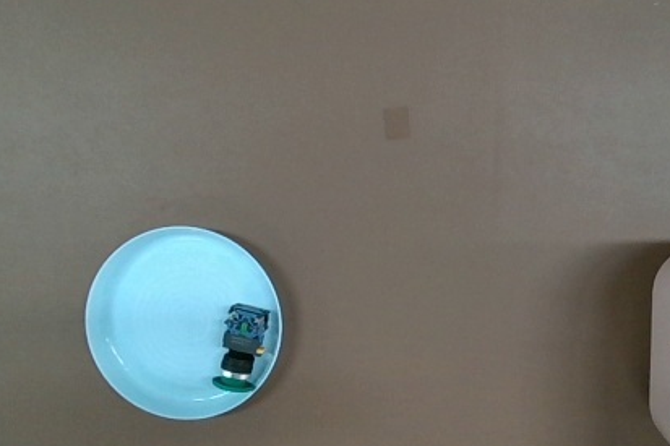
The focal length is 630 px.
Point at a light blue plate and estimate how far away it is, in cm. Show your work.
Pixel: (159, 299)
Endpoints: (86, 323), (281, 323)
Apparent size = 281 - 86 = 195 px
Real size: about 18.5 cm
Depth = focal length * real size / apparent size = 630 * 18.5 / 195 = 59.8 cm
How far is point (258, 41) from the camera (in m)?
0.583
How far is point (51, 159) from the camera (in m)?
0.594
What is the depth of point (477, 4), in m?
0.580
